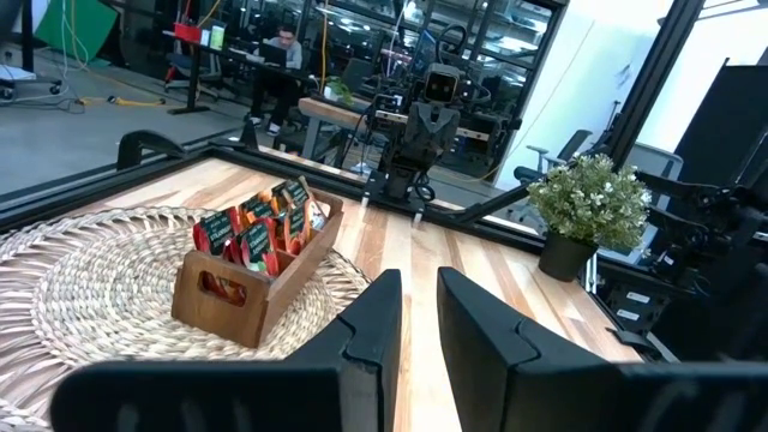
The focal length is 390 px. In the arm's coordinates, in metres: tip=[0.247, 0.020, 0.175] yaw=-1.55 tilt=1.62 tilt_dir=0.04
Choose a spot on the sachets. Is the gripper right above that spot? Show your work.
Sachets: at (258, 228)
Where the gripper would land: below the image
Offset right in the image ≈ -0.103 m
Offset up in the image ≈ 0.237 m
Image right, in the arm's axes = (cos(yaw), sin(yaw)) = (cos(-1.55), sin(-1.55)) = (0.021, -1.000)
Image up, in the arm's axes = (-sin(yaw), cos(yaw)) = (1.000, 0.021)
Move = offset right × image right + offset up × image up = -0.103 × (0.021, -1.000) + 0.237 × (1.000, 0.021) = (0.235, 0.108) m
Target = tip + move = (0.247, 0.020) + (0.235, 0.108) = (0.482, 0.128) m
Length of the move = √(0.235² + 0.108²) = 0.259 m
Lined up (within 0.02 m)? 0.259 ≥ 0.02, so no
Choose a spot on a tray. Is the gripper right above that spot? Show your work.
Tray: at (241, 294)
Where the gripper would land: below the image
Offset right in the image ≈ -0.092 m
Offset up in the image ≈ 0.185 m
Image right, in the arm's axes = (cos(yaw), sin(yaw)) = (cos(-1.55), sin(-1.55)) = (0.021, -1.000)
Image up, in the arm's axes = (-sin(yaw), cos(yaw)) = (1.000, 0.021)
Move = offset right × image right + offset up × image up = -0.092 × (0.021, -1.000) + 0.185 × (1.000, 0.021) = (0.183, 0.096) m
Target = tip + move = (0.247, 0.020) + (0.183, 0.096) = (0.430, 0.116) m
Length of the move = √(0.183² + 0.096²) = 0.207 m
Lined up (within 0.02 m)? 0.207 ≥ 0.02, so no
